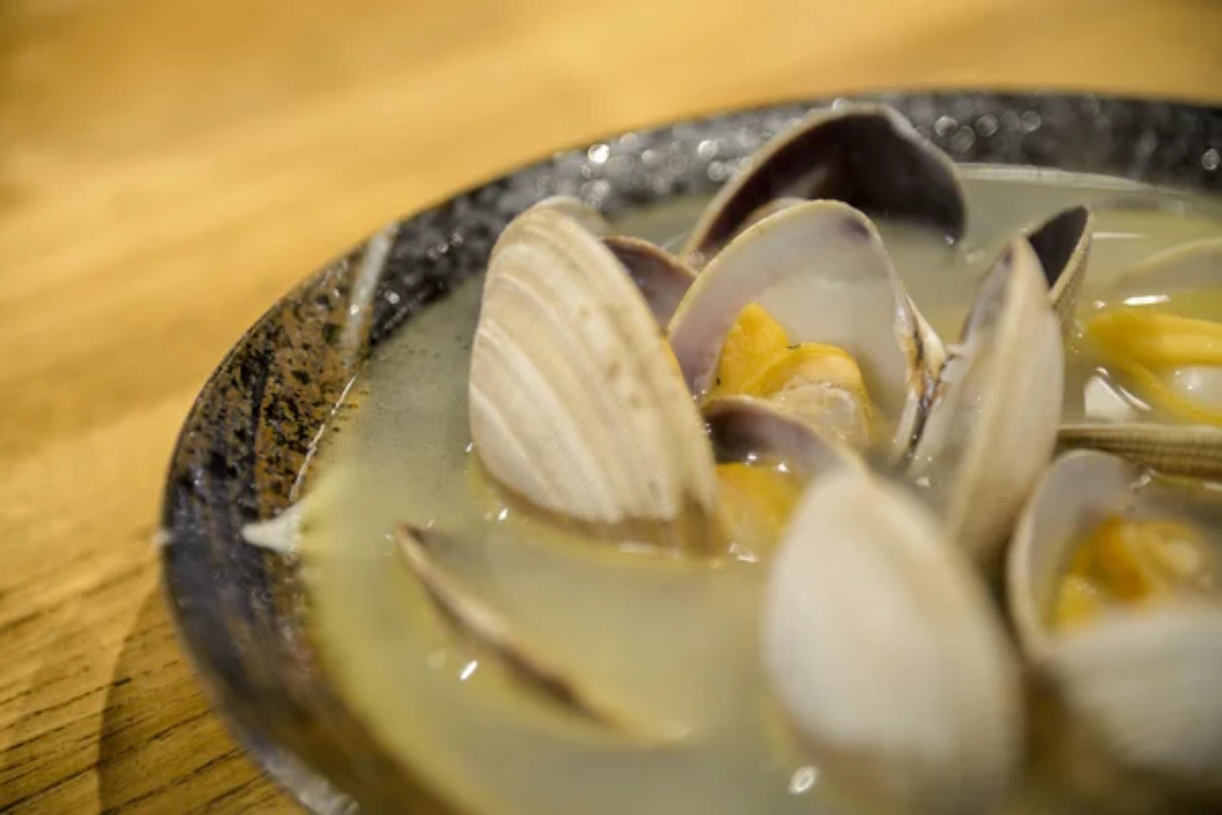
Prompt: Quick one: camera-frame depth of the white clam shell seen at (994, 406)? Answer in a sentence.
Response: From the viewpoint of this photo, the white clam shell seen at (994, 406) is 16.6 centimetres away.

